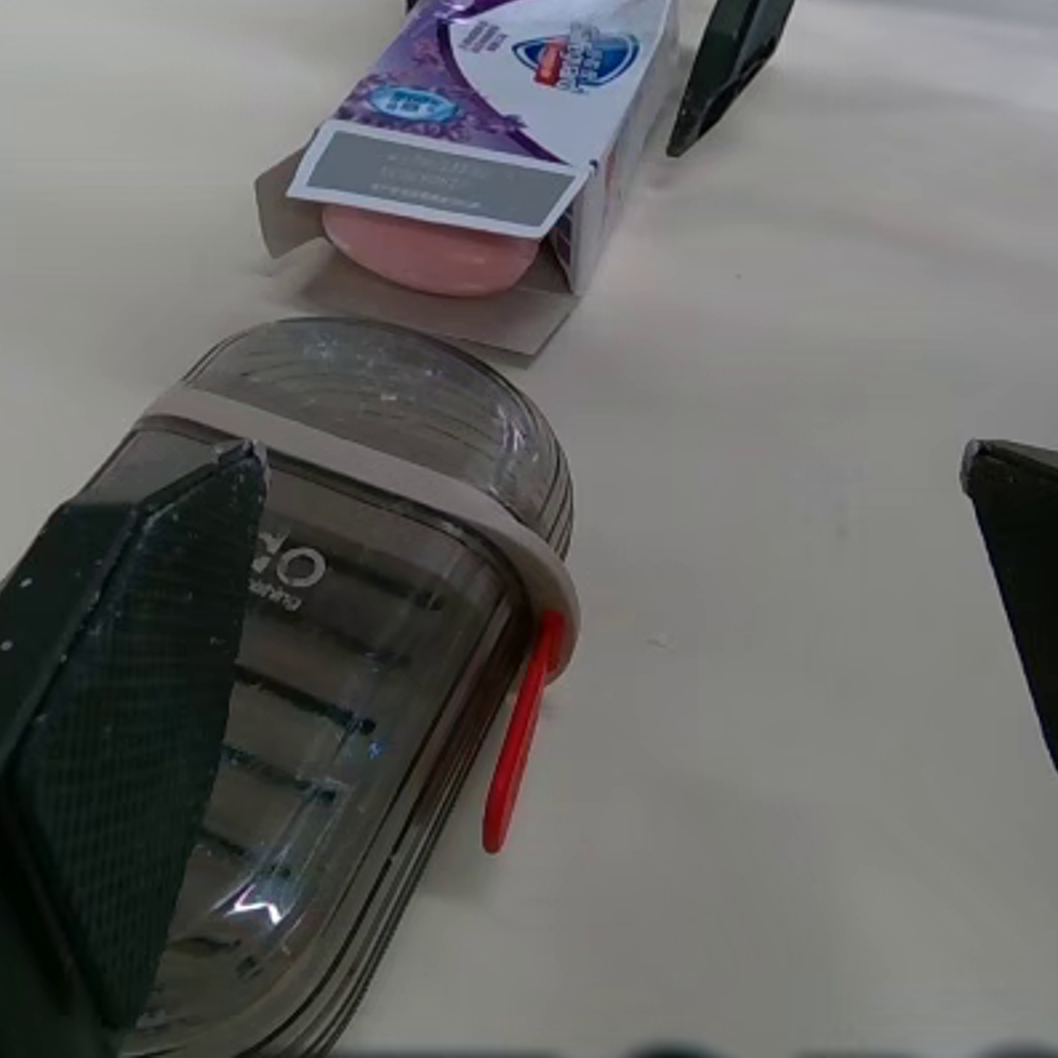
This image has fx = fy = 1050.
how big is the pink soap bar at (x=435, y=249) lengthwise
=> 4.2 centimetres
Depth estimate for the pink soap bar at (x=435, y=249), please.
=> 22.7 centimetres
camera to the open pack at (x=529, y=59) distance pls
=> 25.5 centimetres
